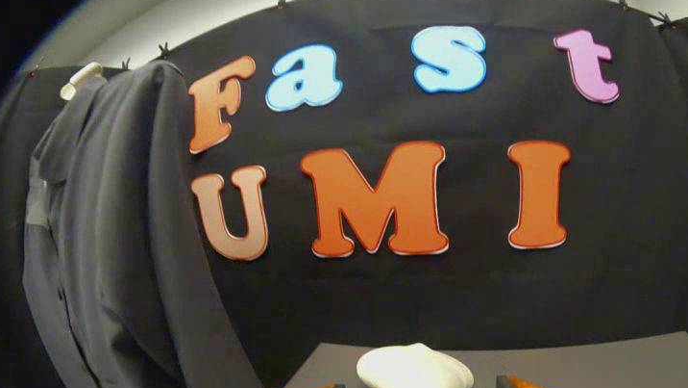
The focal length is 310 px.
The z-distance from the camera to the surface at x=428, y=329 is 819 millimeters.
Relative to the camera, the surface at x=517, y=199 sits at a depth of 730 millimeters.
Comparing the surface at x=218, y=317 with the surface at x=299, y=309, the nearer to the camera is the surface at x=218, y=317.
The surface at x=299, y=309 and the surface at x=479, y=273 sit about 566 millimeters from each other.
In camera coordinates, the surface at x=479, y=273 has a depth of 769 millimeters.
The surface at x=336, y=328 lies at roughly 903 millimeters from the camera.
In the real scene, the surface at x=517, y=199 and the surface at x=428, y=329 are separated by 508 millimeters, point to point.
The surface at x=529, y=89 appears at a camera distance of 707 millimeters.
